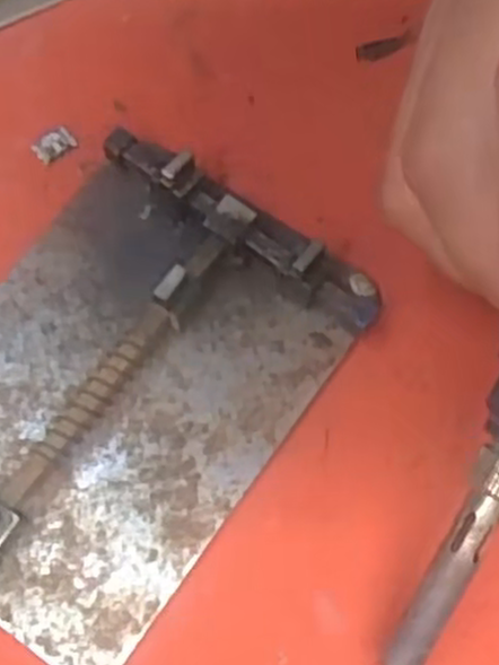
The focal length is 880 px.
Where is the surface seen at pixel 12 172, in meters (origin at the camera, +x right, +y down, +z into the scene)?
(-0.062, -0.041, 0.233)

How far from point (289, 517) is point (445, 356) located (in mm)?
56

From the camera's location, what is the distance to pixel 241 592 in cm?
19.4

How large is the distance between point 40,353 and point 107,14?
4.05 inches

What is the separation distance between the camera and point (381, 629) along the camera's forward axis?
19.2 centimetres

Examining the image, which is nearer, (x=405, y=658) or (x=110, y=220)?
(x=405, y=658)

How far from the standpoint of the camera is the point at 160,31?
25.0cm

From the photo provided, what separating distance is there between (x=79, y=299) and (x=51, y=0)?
93 mm

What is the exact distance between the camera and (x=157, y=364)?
0.211 metres

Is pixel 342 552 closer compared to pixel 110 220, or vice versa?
pixel 342 552

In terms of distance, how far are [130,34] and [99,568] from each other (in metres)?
0.146

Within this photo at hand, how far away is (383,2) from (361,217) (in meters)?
0.067

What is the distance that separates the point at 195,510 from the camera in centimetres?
19.8

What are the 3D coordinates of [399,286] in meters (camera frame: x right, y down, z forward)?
(0.037, -0.011, 0.225)

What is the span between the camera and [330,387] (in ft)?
0.693

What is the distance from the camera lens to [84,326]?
0.704 ft

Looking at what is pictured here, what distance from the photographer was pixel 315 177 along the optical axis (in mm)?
236

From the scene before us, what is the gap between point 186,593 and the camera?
192mm

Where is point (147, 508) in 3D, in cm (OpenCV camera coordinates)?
(-2.4, 4.1, 19.8)

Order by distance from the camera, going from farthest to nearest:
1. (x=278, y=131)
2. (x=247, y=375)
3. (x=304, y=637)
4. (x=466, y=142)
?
(x=278, y=131) → (x=247, y=375) → (x=304, y=637) → (x=466, y=142)

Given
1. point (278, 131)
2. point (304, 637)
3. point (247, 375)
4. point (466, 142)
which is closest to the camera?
point (466, 142)

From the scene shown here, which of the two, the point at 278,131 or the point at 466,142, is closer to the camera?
the point at 466,142

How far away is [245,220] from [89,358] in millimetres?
50
